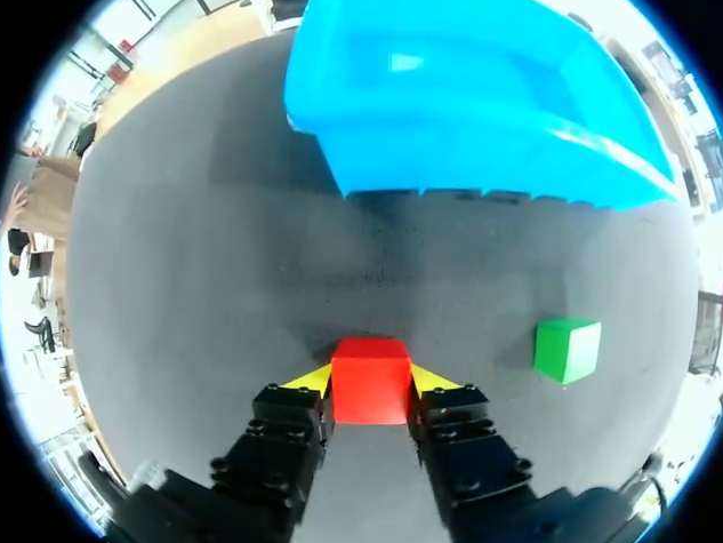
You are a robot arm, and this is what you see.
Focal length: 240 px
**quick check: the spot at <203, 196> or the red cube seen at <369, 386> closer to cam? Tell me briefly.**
The red cube seen at <369, 386> is in front.

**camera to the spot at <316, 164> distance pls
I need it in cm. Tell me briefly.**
Depth: 11.5 cm.

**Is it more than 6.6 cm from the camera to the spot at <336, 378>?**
yes

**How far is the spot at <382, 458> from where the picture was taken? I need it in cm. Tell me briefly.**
10.5 cm from the camera.

